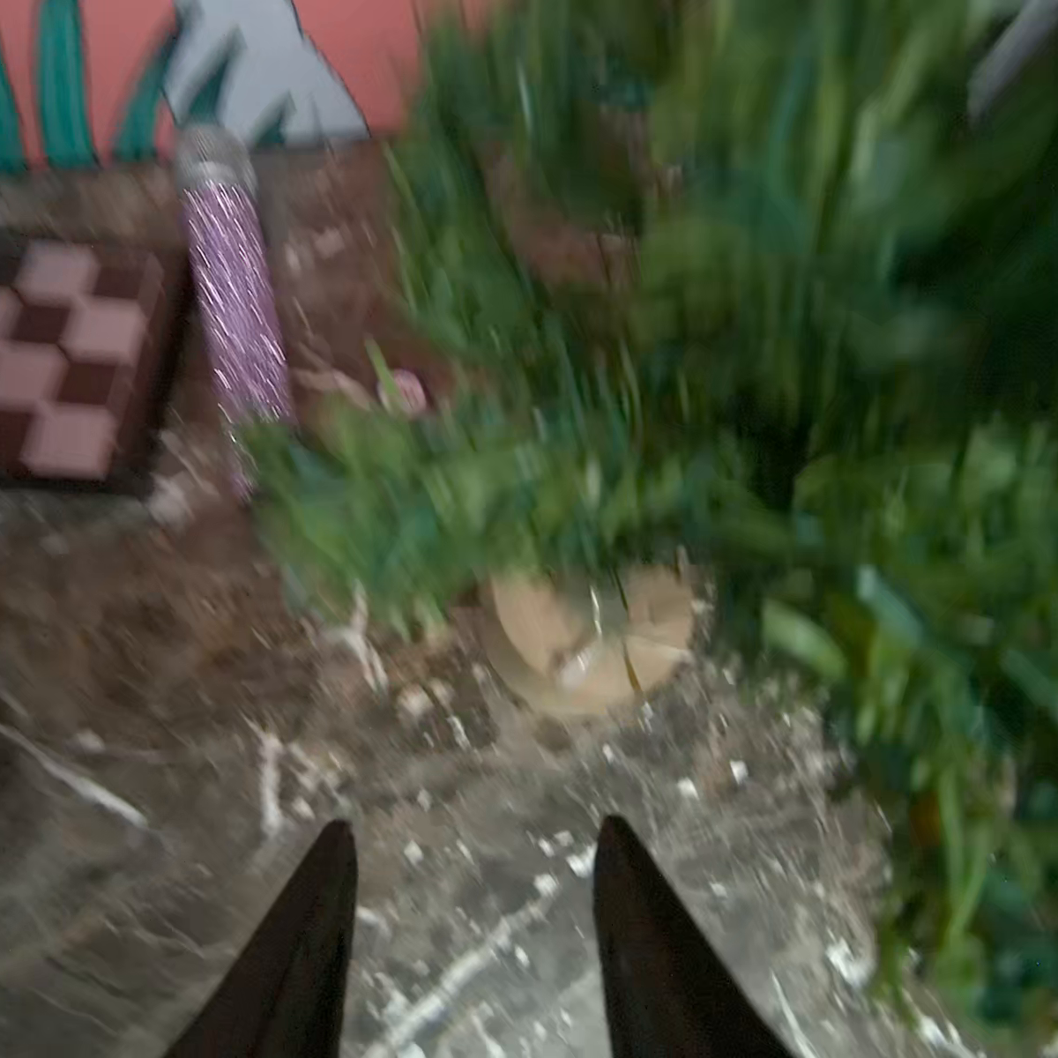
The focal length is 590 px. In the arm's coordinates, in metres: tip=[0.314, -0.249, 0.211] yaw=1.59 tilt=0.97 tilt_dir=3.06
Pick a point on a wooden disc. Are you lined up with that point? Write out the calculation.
Wooden disc: at (592, 640)
Going straight down, the gripper lands at: (410, 851)
Offset right in the picture ≈ 0.072 m
Offset up in the picture ≈ 0.076 m
Picture right, in the arm's axes = (cos(yaw), sin(yaw)) = (cos(1.59), sin(1.59)) = (-0.019, 1.000)
Picture up, in the arm's axes = (-sin(yaw), cos(yaw)) = (-1.000, -0.019)
Move = offset right · picture right + offset up · picture up = 0.072 · (-0.019, 1.000) + 0.076 · (-1.000, -0.019) = (-0.077, 0.071) m
New position = tip + move = (0.314, -0.249) + (-0.077, 0.071) = (0.237, -0.178) m
Length of the move = √((-0.077)² + 0.071²) = 0.105 m
Lined up (within 0.02 m)? 0.105 ≥ 0.02, so no
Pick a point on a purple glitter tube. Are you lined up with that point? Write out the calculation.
Purple glitter tube: at (235, 301)
Going straight down, the gripper lands at: (410, 851)
Offset right in the picture ≈ -0.108 m
Offset up in the picture ≈ 0.251 m
Picture right, in the arm's axes = (cos(yaw), sin(yaw)) = (cos(1.59), sin(1.59)) = (-0.019, 1.000)
Picture up, in the arm's axes = (-sin(yaw), cos(yaw)) = (-1.000, -0.019)
Move = offset right · picture right + offset up · picture up = -0.108 · (-0.019, 1.000) + 0.251 · (-1.000, -0.019) = (-0.249, -0.113) m
New position = tip + move = (0.314, -0.249) + (-0.249, -0.113) = (0.065, -0.362) m
Length of the move = √((-0.249)² + (-0.113)²) = 0.273 m
Lined up (within 0.02 m)? 0.273 ≥ 0.02, so no
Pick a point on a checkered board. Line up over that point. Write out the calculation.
Checkered board: at (5, 357)
Going straight down, the gripper lands at: (410, 851)
Offset right in the picture ≈ -0.216 m
Offset up in the picture ≈ 0.209 m
Picture right, in the arm's axes = (cos(yaw), sin(yaw)) = (cos(1.59), sin(1.59)) = (-0.019, 1.000)
Picture up, in the arm's axes = (-sin(yaw), cos(yaw)) = (-1.000, -0.019)
Move = offset right · picture right + offset up · picture up = -0.216 · (-0.019, 1.000) + 0.209 · (-1.000, -0.019) = (-0.205, -0.220) m
New position = tip + move = (0.314, -0.249) + (-0.205, -0.220) = (0.109, -0.469) m
Length of the move = √((-0.205)² + (-0.220)²) = 0.301 m
Lined up before the move (within 0.02 m)? 0.301 ≥ 0.02, so no
